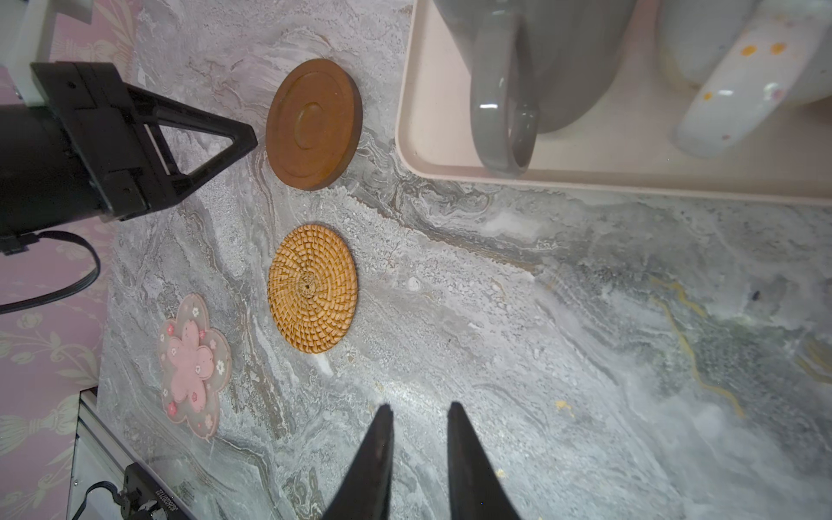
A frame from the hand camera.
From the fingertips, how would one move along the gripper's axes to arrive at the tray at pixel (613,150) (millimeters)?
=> 113 mm right, 62 mm up and 109 mm forward to get there.
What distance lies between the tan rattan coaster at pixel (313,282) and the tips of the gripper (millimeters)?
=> About 195 mm.
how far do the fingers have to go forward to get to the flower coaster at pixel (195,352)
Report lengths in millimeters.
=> The flower coaster at pixel (195,352) is 202 mm ahead.
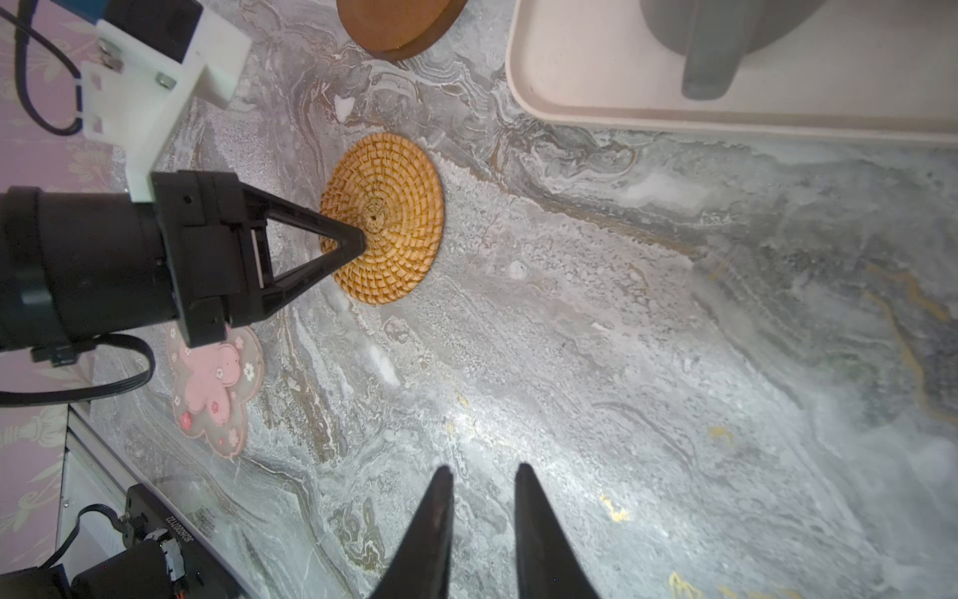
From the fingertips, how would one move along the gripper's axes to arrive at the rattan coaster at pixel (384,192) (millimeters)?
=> 62 mm left, 42 mm up and 169 mm forward to get there.
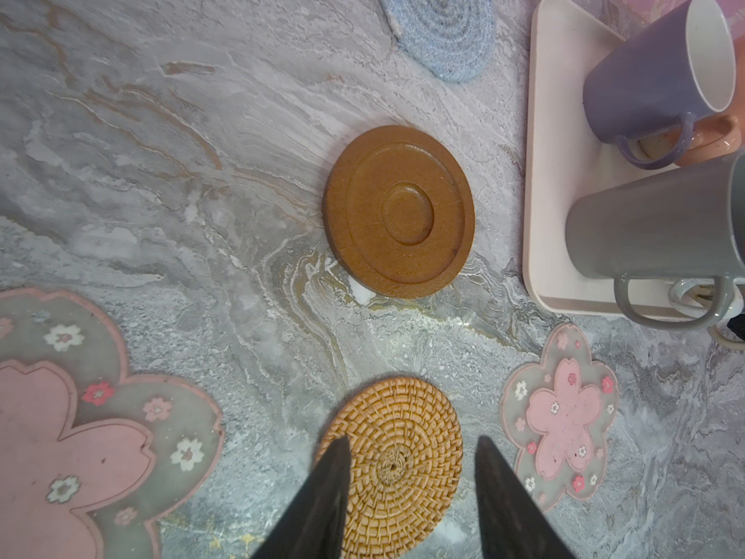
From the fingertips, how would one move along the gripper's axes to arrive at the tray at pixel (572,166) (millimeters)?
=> 158 mm right, 38 mm up and 253 mm forward to get there.
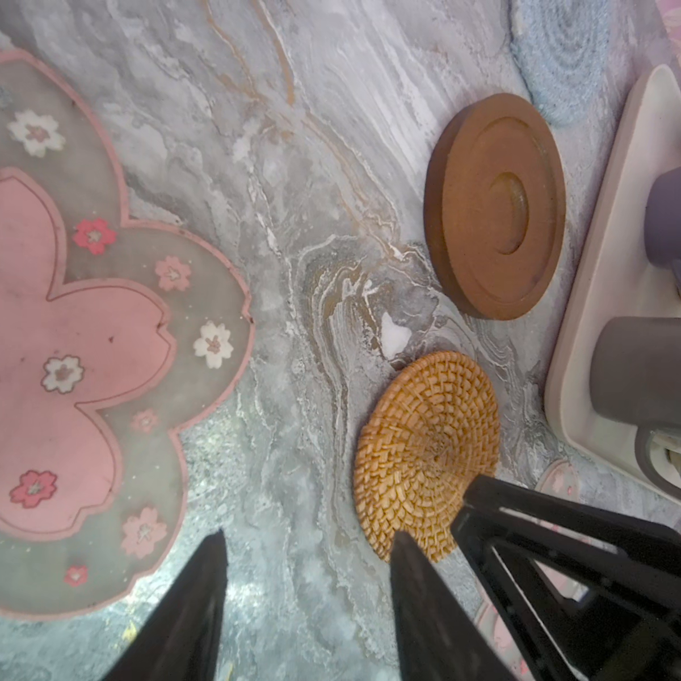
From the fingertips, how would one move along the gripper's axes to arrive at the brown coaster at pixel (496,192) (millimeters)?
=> 101 mm right, 59 mm up and 149 mm forward to get there.
